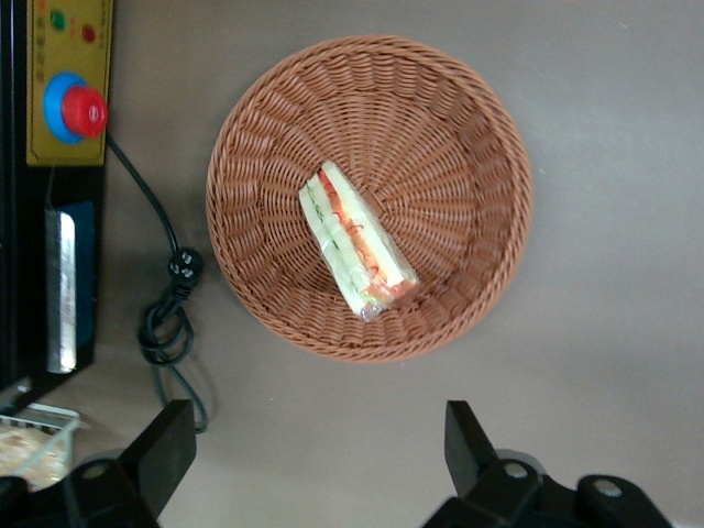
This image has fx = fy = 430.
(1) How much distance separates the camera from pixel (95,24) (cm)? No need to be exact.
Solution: About 38 cm.
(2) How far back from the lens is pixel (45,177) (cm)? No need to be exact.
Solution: About 36 cm.
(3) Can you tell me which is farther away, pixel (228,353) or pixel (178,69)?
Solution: Pixel (228,353).
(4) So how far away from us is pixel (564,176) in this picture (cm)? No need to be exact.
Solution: About 42 cm.
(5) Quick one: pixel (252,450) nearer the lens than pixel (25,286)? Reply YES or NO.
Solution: NO.
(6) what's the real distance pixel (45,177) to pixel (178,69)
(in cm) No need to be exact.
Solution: About 16 cm.
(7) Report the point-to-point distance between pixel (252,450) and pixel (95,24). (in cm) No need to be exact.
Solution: About 47 cm.
